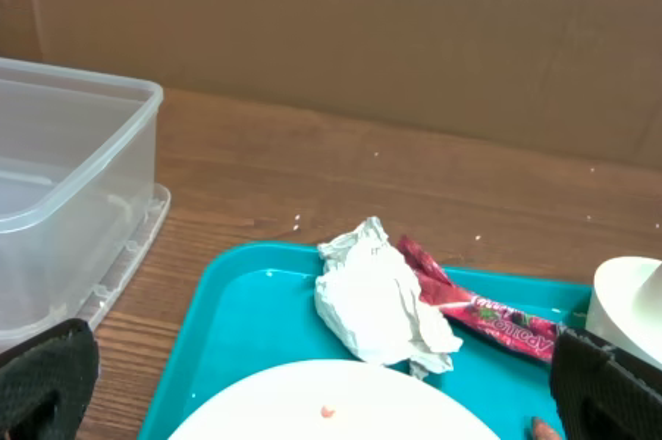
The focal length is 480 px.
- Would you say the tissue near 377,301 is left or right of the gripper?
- right
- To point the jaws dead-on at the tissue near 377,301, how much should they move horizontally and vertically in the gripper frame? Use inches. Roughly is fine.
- right by 1 in, down by 5 in
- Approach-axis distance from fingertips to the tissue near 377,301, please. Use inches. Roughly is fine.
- roughly 6 in
